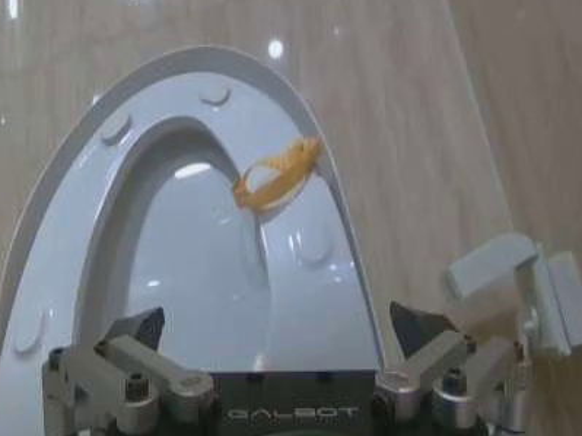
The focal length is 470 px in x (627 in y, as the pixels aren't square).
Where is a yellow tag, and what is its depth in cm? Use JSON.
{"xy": [293, 165], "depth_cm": 47.7}
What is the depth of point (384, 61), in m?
0.845
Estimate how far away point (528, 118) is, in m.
0.615
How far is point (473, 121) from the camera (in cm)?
77.8
